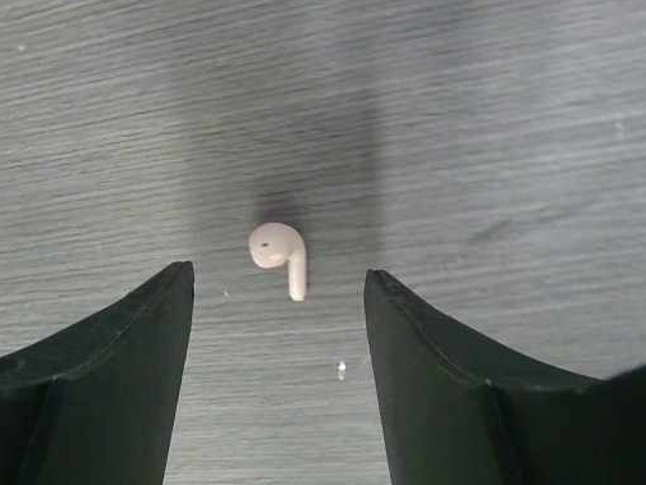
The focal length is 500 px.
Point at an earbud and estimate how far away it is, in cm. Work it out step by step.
Pixel: (276, 243)
Endpoints: (257, 229), (306, 276)
Apparent size = sqrt((306 - 257)^2 + (276 - 229)^2) = 68 px
True size ≈ 2.4 cm
Distance = focal length * true size / apparent size = 500 * 2.4 / 68 = 17.6 cm
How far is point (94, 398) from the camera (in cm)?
7.4
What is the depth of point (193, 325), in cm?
19.6
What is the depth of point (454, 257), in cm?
17.2
